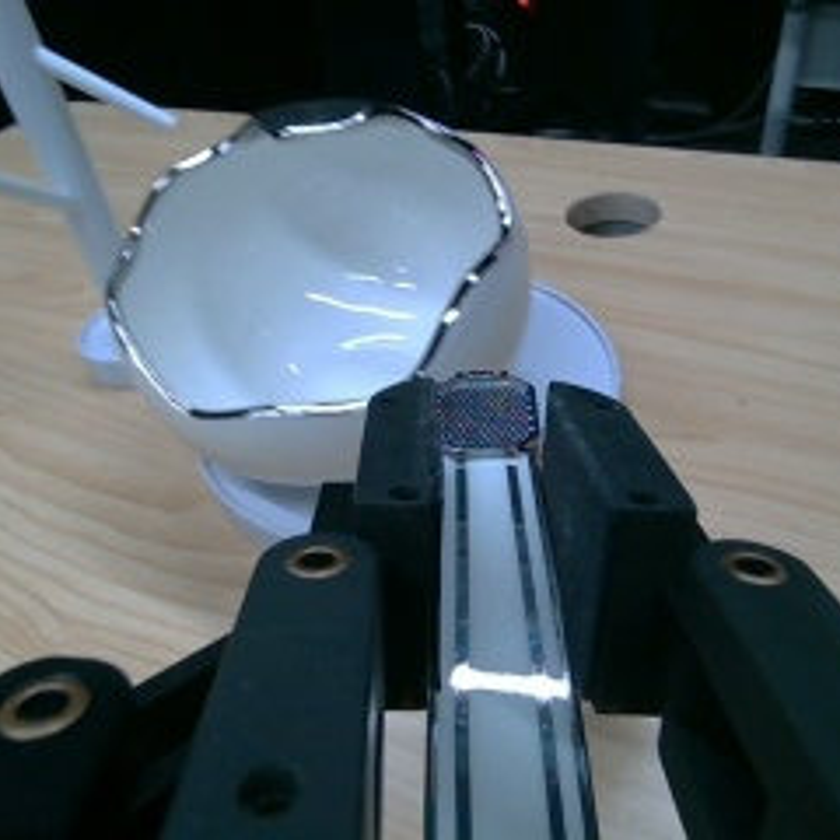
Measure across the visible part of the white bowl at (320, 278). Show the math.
True size ~ 12.5 cm
Edge pixels: (155, 400), (486, 159)
Size in the image = sqrt((486 - 155)**2 + (400 - 159)**2) = 409 px
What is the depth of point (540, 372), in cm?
29.7
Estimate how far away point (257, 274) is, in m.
0.303
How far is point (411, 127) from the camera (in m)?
0.252
